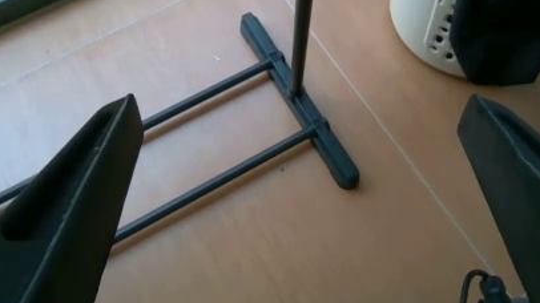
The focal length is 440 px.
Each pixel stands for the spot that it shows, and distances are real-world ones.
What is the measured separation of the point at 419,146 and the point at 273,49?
1.071 ft

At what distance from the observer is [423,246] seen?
72.4 cm

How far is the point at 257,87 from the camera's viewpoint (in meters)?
0.83

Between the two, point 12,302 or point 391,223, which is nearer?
point 12,302

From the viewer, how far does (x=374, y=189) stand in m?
0.76

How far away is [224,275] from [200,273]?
39 millimetres

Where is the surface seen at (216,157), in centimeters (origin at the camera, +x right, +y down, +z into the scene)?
(-9.7, 1.0, 78.2)

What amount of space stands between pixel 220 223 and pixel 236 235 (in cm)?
3.4

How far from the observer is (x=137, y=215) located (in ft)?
2.45

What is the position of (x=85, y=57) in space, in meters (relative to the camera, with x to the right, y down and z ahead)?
(-0.368, -0.188, 0.856)

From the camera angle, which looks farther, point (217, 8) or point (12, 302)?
point (217, 8)

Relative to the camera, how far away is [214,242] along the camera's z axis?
728mm

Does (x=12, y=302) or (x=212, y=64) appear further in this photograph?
(x=212, y=64)

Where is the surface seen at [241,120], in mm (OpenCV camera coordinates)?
(-53, -58, 806)

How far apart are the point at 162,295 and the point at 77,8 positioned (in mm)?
611

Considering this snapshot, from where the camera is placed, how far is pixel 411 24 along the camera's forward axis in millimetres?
784

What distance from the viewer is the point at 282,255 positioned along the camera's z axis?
719mm

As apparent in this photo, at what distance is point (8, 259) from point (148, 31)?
2.672 ft

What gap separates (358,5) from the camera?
0.89 metres

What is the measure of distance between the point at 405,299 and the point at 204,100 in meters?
0.49

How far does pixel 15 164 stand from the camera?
0.78 m
